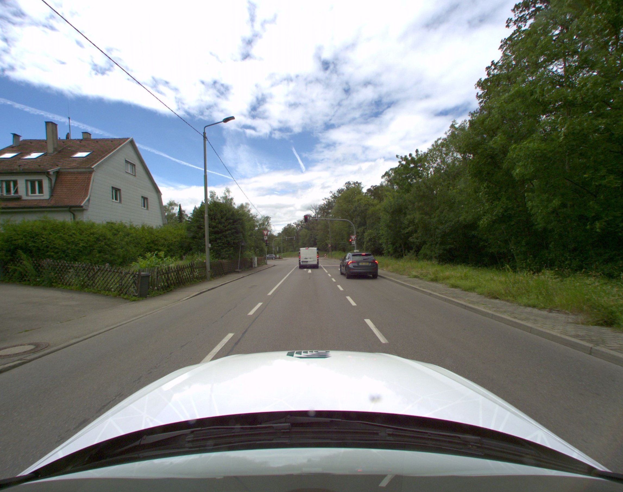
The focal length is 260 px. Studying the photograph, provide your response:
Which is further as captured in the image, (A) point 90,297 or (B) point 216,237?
(B) point 216,237

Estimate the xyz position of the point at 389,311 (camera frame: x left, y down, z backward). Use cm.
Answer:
(-200, 165, -678)

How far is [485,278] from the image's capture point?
8.90m

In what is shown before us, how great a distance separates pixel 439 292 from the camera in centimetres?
899

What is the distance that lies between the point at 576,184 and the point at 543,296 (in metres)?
8.81

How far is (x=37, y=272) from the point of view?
10424 mm

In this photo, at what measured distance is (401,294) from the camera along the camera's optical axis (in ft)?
31.2

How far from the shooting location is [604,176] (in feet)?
34.0

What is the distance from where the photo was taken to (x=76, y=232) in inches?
452

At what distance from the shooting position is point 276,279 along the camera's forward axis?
15.4m

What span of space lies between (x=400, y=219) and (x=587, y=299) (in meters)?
24.7

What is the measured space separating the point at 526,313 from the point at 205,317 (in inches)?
294

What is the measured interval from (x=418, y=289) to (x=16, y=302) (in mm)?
13024

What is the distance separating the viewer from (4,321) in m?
6.01

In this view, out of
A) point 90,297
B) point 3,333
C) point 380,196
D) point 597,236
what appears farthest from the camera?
point 380,196

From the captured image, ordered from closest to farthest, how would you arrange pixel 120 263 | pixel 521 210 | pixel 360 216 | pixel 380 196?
pixel 120 263
pixel 521 210
pixel 360 216
pixel 380 196

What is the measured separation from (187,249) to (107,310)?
44.5 ft

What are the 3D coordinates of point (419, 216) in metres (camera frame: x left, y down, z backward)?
(-9.12, -2.47, -22.56)

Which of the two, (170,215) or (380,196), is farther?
(170,215)

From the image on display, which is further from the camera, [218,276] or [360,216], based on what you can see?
[360,216]

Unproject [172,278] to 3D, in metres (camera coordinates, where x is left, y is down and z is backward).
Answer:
(6.07, 1.39, -11.35)

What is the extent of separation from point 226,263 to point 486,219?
16670mm

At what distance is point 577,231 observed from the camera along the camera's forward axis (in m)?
10.7
